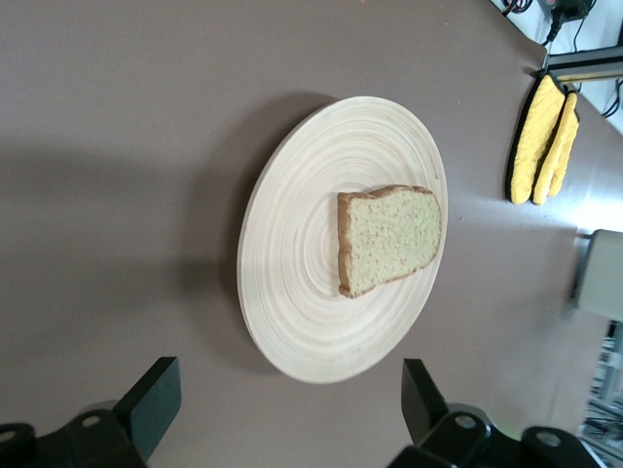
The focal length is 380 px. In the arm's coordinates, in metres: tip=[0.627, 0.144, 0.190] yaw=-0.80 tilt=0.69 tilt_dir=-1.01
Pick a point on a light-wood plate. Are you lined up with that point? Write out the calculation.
Light-wood plate: at (364, 143)
Going straight down, the gripper lands at: (158, 279)
Offset right in the picture ≈ 0.216 m
Offset up in the picture ≈ 0.106 m
Picture right, in the arm's axes = (cos(yaw), sin(yaw)) = (cos(-0.80), sin(-0.80)) = (0.697, -0.717)
Picture up, in the arm's axes = (-sin(yaw), cos(yaw)) = (0.717, 0.697)
Move = offset right × picture right + offset up × picture up = 0.216 × (0.697, -0.717) + 0.106 × (0.717, 0.697) = (0.227, -0.081) m
New position = tip + move = (0.627, 0.144) + (0.227, -0.081) = (0.854, 0.063) m
Length of the move = √(0.227² + (-0.081)²) = 0.241 m
Lined up (within 0.02 m)? 0.241 ≥ 0.02, so no
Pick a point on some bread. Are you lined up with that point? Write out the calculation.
Bread: at (387, 226)
Going straight down, the gripper lands at: (158, 279)
Offset right in the picture ≈ 0.248 m
Offset up in the picture ≈ 0.014 m
Picture right, in the arm's axes = (cos(yaw), sin(yaw)) = (cos(-0.80), sin(-0.80)) = (0.697, -0.717)
Picture up, in the arm's axes = (-sin(yaw), cos(yaw)) = (0.717, 0.697)
Move = offset right × picture right + offset up × picture up = 0.248 × (0.697, -0.717) + 0.014 × (0.717, 0.697) = (0.183, -0.168) m
New position = tip + move = (0.627, 0.144) + (0.183, -0.168) = (0.810, -0.024) m
Length of the move = √(0.183² + (-0.168)²) = 0.248 m
Lined up (within 0.02 m)? 0.248 ≥ 0.02, so no
